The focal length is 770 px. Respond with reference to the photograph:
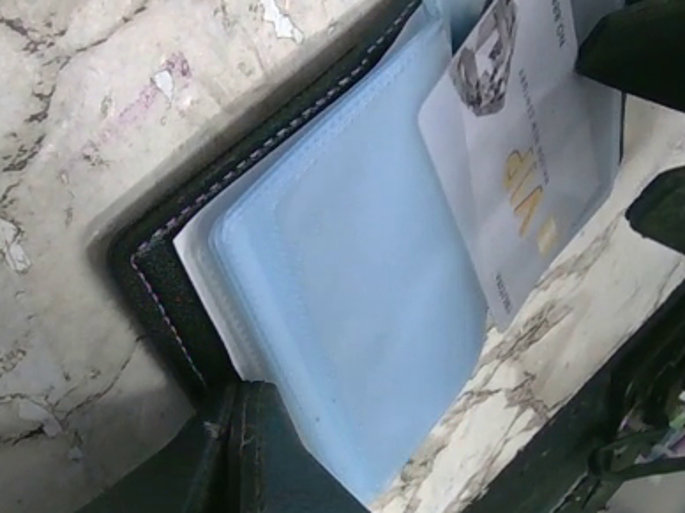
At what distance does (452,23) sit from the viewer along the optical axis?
153 mm

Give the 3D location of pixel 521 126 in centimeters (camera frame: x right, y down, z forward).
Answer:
(4.0, -2.9, 17.9)

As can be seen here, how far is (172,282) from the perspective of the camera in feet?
0.398

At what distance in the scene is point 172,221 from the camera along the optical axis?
0.119 meters

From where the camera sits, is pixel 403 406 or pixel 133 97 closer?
pixel 133 97

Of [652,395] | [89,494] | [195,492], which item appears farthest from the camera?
[652,395]

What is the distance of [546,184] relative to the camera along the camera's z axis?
7.83 inches

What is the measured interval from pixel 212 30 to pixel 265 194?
0.088ft

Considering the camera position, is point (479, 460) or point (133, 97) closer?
point (133, 97)

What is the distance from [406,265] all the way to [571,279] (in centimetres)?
12.4

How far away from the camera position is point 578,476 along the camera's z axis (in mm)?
365

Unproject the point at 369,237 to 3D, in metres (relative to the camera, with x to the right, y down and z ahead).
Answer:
(0.005, -0.004, 0.150)

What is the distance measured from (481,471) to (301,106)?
0.184 meters

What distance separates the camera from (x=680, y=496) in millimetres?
598

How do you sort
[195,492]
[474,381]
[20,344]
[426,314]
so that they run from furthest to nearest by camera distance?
1. [474,381]
2. [426,314]
3. [20,344]
4. [195,492]

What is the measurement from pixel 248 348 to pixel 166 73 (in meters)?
0.050

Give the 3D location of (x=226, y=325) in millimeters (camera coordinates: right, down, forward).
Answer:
(-20, 12, 132)

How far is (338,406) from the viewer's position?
15.7 centimetres

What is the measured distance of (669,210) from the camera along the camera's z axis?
5.65 inches

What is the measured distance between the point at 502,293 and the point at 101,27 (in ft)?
0.417

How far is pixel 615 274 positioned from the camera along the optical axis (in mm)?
302

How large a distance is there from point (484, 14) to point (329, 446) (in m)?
0.092

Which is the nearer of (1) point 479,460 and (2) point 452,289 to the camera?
(2) point 452,289
